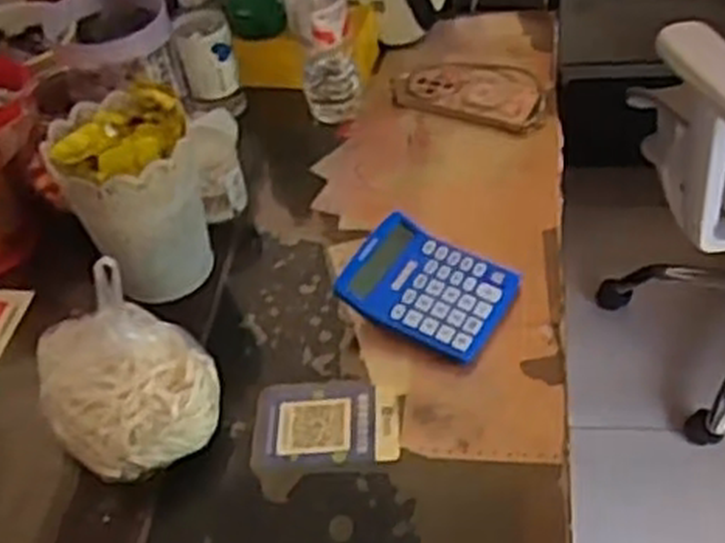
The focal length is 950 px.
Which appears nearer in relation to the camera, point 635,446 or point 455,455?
point 455,455

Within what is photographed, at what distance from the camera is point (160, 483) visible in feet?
2.637

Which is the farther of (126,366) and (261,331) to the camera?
(261,331)

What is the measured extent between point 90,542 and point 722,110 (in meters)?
0.886

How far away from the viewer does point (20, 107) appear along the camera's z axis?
0.989m

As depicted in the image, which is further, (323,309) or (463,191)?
(463,191)

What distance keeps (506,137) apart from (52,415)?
0.567 meters

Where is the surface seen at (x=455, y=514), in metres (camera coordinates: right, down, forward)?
(0.074, 0.194, 0.751)

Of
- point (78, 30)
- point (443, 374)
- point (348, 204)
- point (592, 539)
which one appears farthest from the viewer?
point (592, 539)

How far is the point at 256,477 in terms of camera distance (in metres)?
0.799

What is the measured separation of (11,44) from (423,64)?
20.35 inches

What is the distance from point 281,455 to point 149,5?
0.597 m

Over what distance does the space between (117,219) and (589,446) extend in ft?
3.353

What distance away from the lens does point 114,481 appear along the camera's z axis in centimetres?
78.7

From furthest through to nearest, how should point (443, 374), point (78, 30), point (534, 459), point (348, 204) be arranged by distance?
point (78, 30) → point (348, 204) → point (443, 374) → point (534, 459)

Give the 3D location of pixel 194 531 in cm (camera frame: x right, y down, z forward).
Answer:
(-13.5, 21.0, 77.3)

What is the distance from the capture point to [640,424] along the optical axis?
1700 millimetres

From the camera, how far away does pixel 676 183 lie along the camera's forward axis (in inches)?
57.46

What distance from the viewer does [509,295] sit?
0.884 meters

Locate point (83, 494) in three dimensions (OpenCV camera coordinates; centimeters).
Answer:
(-22.9, 18.3, 79.5)

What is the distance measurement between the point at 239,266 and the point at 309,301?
0.180 m

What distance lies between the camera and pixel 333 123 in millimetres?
1142

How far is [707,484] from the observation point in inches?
61.64
